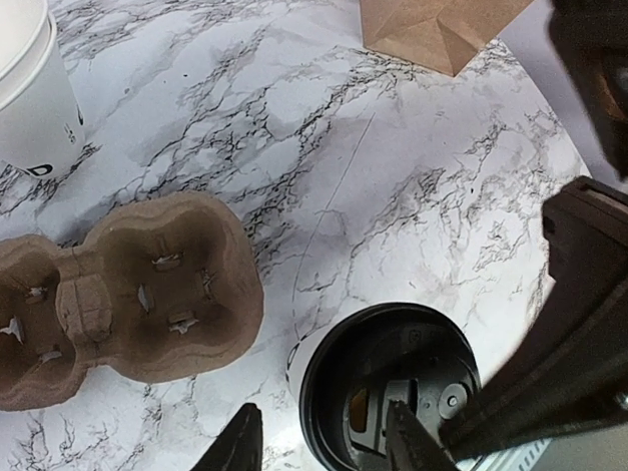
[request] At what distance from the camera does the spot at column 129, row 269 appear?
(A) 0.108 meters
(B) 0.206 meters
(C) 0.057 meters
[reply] (B) 0.206 meters
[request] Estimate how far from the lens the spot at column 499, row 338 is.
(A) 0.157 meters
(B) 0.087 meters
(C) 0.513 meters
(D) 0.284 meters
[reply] (D) 0.284 meters
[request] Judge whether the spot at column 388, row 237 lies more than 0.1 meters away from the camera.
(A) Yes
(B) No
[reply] (A) Yes
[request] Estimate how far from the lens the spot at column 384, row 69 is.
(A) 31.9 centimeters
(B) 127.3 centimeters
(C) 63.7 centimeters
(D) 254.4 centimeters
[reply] (A) 31.9 centimeters
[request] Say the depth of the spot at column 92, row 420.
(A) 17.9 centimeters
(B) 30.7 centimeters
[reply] (A) 17.9 centimeters
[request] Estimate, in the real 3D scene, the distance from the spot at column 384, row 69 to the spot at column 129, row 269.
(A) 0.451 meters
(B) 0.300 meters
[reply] (B) 0.300 meters
